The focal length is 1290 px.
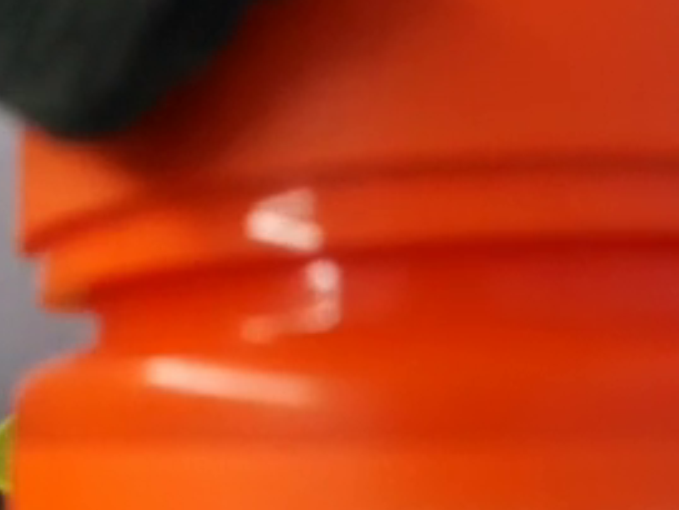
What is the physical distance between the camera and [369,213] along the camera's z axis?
0.057 metres

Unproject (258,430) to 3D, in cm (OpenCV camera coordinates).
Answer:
(-0.4, 0.8, 5.8)

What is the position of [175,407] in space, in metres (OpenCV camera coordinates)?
(-0.008, 0.007, 0.061)

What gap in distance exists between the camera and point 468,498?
0.054 m

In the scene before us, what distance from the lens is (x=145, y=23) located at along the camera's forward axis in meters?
0.051

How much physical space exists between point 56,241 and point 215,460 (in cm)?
1.8

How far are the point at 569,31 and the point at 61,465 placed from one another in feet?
0.110

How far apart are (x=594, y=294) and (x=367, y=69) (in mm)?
15

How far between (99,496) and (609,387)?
2.6 cm

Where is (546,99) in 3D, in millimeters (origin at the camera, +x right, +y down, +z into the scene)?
(9, -7, 55)

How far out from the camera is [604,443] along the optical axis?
55 millimetres

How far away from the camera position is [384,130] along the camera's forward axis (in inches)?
2.19

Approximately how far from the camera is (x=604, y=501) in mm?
55

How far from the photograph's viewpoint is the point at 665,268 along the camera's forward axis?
59 mm

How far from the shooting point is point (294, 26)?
5.7 cm

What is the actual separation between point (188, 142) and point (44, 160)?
0.040 ft

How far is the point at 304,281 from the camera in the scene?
0.196ft
